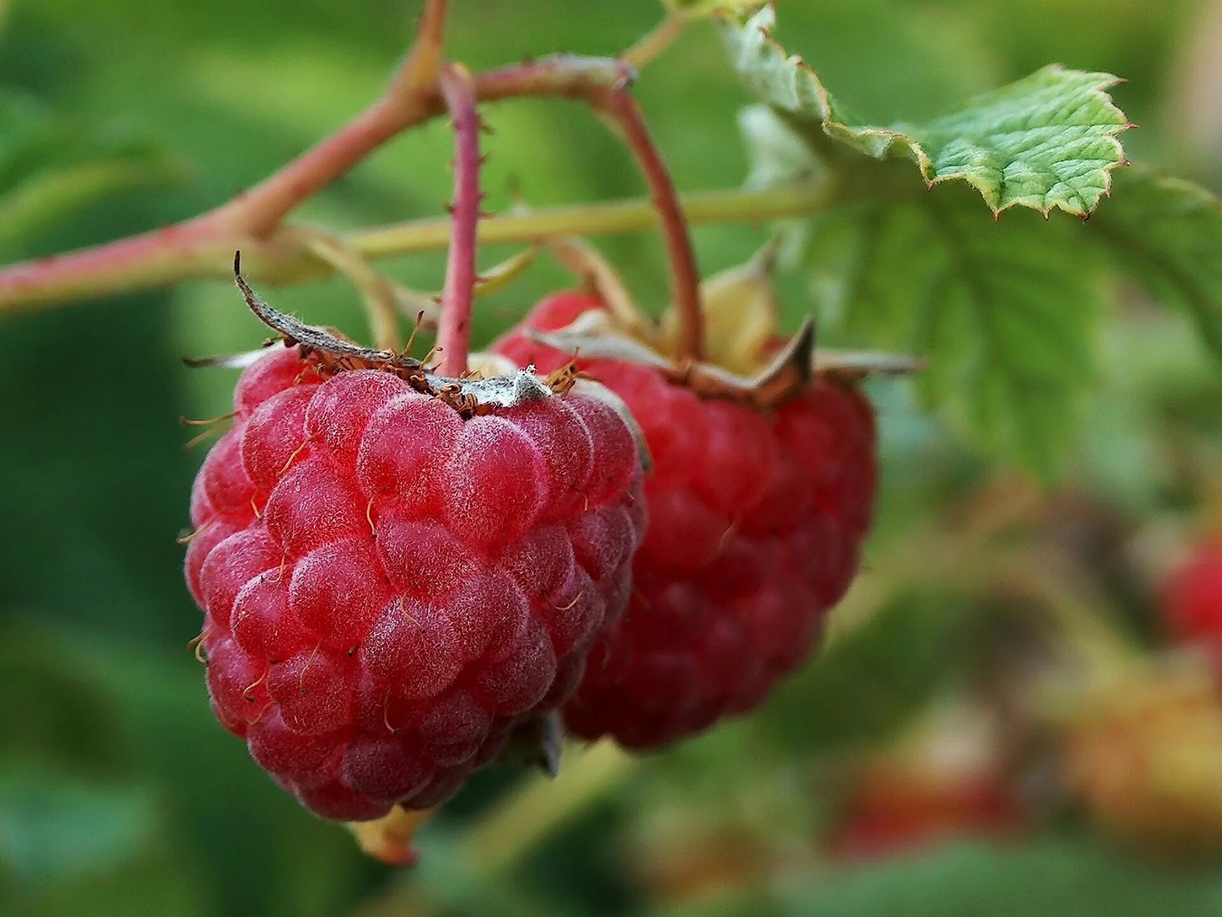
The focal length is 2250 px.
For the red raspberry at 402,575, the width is 20 mm.
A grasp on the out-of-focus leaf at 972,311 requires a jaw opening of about 17 mm.
